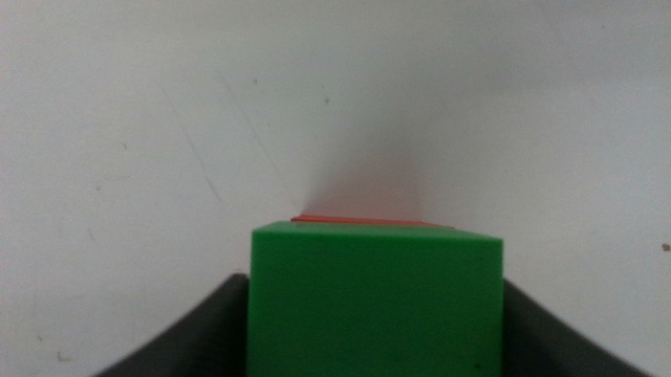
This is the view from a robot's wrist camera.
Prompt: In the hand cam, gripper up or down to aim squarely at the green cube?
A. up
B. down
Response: A.

